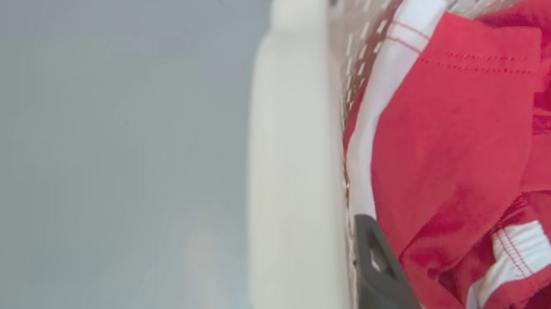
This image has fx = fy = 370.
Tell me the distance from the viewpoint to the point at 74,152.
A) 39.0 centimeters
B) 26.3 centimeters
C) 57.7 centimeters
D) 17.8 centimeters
D
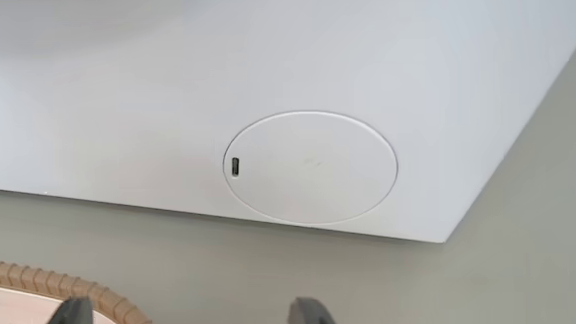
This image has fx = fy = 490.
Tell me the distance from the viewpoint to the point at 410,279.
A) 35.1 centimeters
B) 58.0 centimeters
A
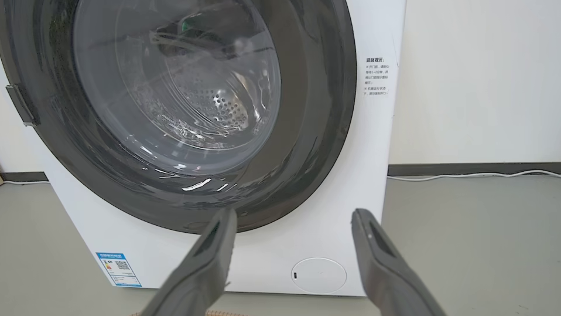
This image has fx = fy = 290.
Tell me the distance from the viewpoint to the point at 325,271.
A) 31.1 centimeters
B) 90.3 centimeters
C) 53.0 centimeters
C
